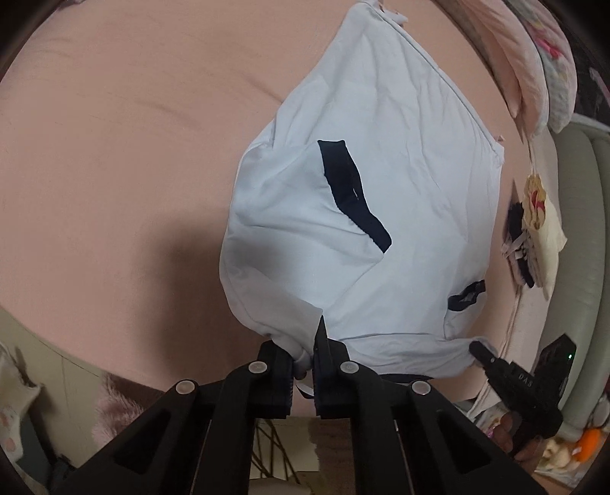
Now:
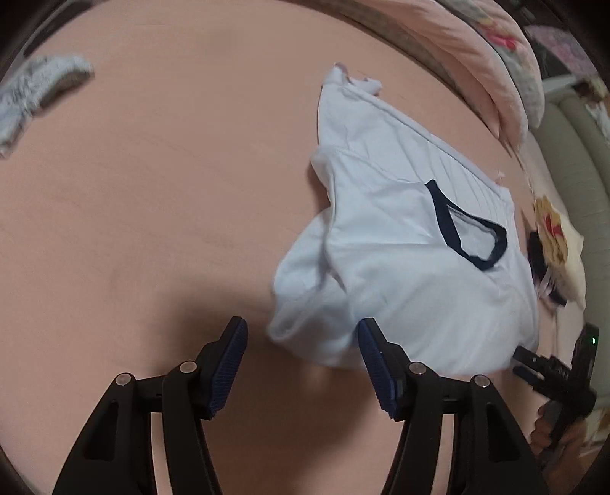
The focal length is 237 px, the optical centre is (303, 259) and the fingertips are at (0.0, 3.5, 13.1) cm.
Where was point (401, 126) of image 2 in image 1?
[412, 49]
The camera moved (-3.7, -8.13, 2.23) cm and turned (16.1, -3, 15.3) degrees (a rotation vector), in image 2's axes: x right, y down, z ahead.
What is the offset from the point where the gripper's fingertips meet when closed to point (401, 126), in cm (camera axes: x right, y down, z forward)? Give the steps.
In image 1: (412, 49)
Lens distortion: too large to triangulate
Estimated depth ≈ 22.5 cm
Right of the camera ≈ 11.4 cm
Down from the camera ≈ -15.4 cm
From the fingertips = (right, down, depth) − fingertips = (11.4, -15.4, 22.5) − (0.0, 3.5, 13.1) = (11.4, -18.9, 9.4) cm
Between the fingers? no
